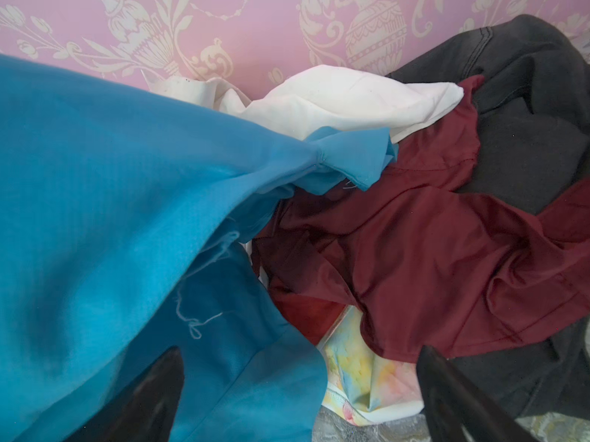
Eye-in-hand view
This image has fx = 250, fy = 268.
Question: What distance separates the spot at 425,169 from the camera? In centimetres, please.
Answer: 27.4

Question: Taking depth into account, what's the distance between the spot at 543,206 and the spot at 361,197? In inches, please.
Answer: 5.9

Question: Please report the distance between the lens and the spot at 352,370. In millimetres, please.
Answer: 246

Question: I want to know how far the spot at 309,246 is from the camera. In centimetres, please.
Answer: 28.4

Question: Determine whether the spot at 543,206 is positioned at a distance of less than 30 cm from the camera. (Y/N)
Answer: Y

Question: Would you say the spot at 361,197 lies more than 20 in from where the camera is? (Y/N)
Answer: N

